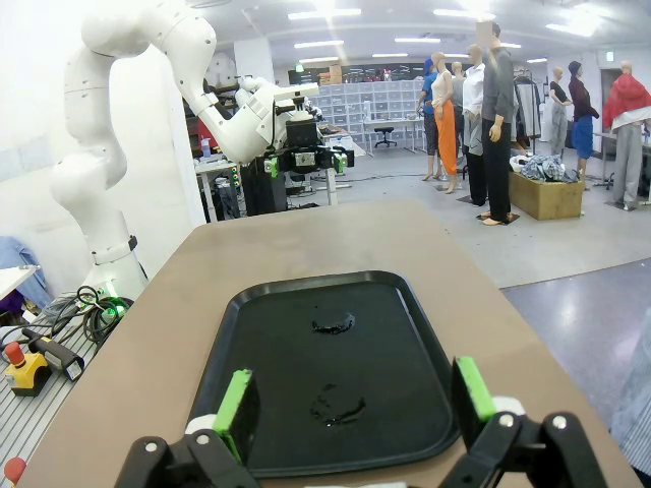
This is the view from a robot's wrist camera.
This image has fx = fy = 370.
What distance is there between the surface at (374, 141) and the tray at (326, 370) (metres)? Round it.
6.0 m
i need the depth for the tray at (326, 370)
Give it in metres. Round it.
0.4 m
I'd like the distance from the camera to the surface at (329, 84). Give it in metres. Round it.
5.6 m
